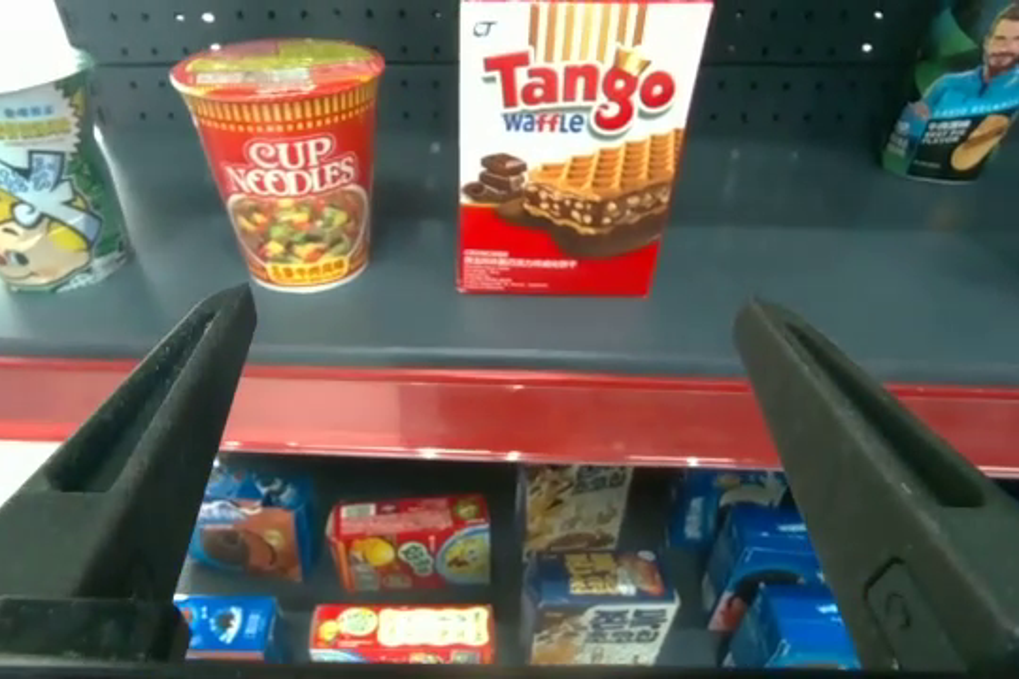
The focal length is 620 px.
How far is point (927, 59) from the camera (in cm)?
40.5
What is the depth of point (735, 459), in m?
0.279
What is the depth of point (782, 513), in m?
0.548
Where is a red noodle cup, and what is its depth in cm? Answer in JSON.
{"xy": [280, 95], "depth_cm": 24.7}
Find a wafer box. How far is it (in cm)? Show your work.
Location: (578, 68)
Edges: (461, 146), (680, 148)
Size in the image = sqrt((680 - 461)**2 + (148 - 146)**2) = 219 px
Actual size ~ 9.4 cm
Depth = focal length * actual size / size in the image = 620 * 9.4 / 219 = 26.6 cm
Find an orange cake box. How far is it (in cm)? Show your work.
Location: (410, 544)
Edges: (331, 548), (488, 538)
Size in the image = sqrt((488 - 331)**2 + (548 - 538)**2) = 157 px
Actual size ~ 15.0 cm
Depth = focal length * actual size / size in the image = 620 * 15.0 / 157 = 59.2 cm
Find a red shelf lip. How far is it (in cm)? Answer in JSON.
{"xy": [502, 415], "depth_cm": 27.3}
